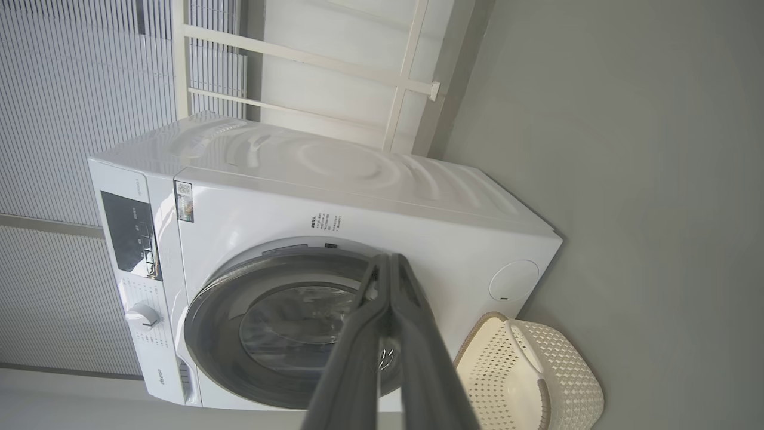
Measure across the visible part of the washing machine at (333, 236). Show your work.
True span ≈ 89.7 cm
Opposite edges: (121, 300), (500, 187)
Apparent span = √((500 - 121)² + (300 - 187)²) = 395 px
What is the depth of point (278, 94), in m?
1.255
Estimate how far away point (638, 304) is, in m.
0.436
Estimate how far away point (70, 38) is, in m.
1.068
